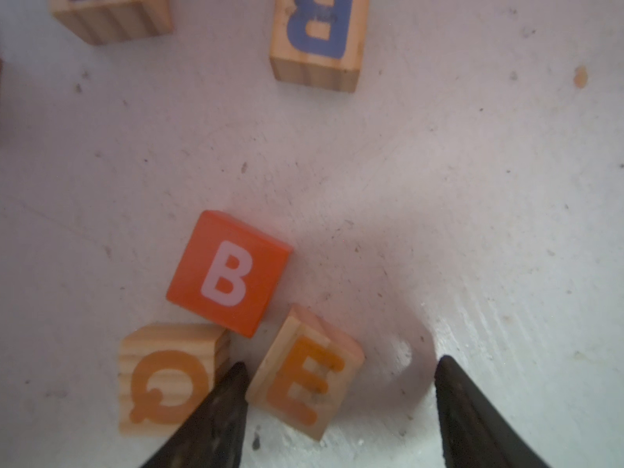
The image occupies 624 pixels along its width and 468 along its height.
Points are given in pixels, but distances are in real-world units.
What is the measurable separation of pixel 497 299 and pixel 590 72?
88 millimetres

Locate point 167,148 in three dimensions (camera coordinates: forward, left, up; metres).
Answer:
(0.098, 0.052, 0.029)

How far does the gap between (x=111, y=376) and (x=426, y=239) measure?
12.7cm

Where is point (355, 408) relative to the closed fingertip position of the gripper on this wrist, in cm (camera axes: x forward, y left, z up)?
(0.5, -0.9, -1.4)

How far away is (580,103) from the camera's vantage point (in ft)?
0.30

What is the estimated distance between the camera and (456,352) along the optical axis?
3.85 inches

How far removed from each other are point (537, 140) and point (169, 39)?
0.460 feet

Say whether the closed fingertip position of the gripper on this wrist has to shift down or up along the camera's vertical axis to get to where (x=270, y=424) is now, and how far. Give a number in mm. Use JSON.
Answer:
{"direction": "down", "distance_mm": 19}

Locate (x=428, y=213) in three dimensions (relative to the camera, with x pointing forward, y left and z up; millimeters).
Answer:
(96, -44, 7)

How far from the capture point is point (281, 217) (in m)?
0.10

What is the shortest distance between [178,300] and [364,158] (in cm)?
7.7

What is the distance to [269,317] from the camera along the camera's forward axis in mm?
100

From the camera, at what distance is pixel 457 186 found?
3.73 inches

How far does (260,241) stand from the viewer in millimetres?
85

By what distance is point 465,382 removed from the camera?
7.8 cm

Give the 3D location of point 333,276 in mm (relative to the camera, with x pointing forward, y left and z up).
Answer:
(98, -8, -15)

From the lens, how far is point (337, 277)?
0.323 ft

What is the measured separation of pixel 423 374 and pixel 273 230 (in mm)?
77

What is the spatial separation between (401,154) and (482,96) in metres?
0.04

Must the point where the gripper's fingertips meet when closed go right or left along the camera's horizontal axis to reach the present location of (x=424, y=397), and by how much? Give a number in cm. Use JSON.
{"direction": "right", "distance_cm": 3.6}

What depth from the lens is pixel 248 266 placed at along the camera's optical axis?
0.09 m

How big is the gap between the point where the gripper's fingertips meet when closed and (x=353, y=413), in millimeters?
19
